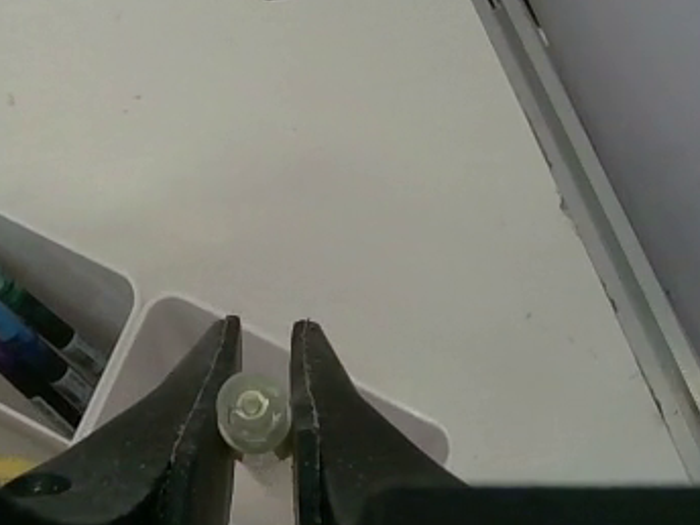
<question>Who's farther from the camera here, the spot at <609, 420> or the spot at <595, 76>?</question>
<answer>The spot at <595, 76></answer>
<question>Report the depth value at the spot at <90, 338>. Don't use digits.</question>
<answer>Thirty centimetres</answer>
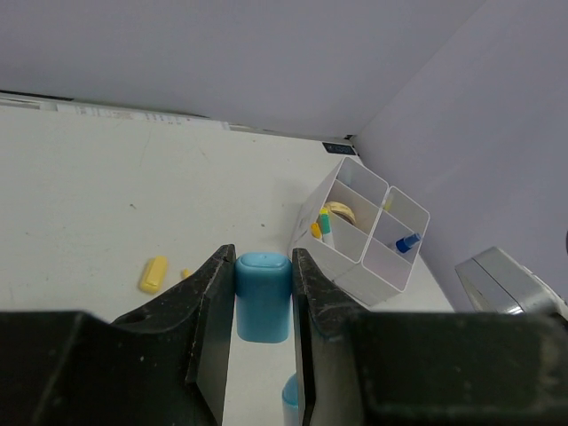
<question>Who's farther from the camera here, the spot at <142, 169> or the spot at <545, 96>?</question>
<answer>The spot at <545, 96></answer>
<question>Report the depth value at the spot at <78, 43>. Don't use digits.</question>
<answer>Forty-eight centimetres</answer>
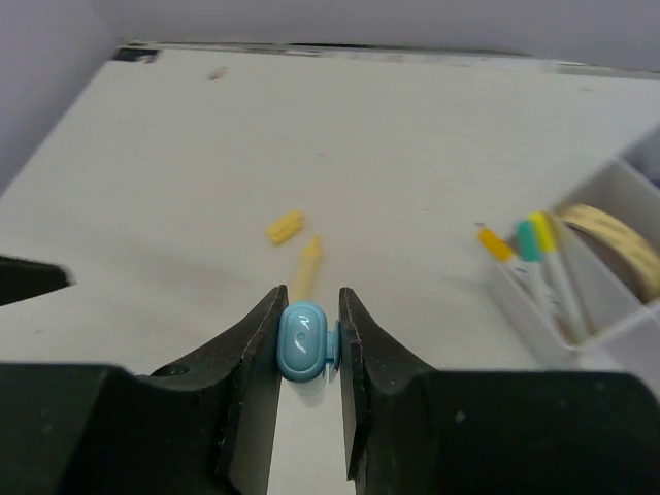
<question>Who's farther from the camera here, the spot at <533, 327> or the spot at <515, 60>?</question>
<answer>The spot at <515, 60></answer>
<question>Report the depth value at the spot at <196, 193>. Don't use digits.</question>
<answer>Fifty-three centimetres</answer>
